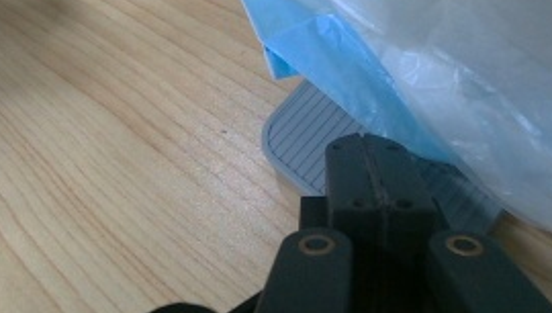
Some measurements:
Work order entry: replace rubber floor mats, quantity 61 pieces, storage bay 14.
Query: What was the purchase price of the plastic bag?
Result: The photo cannot show that.
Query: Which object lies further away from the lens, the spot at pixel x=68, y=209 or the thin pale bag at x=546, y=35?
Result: the spot at pixel x=68, y=209
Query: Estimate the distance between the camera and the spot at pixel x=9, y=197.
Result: 153 mm
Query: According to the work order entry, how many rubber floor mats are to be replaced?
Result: The work order calls for 61 pieces to be replaced.
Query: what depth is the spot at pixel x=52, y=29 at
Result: 204 mm
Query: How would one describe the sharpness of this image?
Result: Somewhat soft and grainy.
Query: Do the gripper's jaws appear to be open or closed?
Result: They appear closed.
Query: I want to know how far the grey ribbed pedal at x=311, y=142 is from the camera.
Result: 126 mm
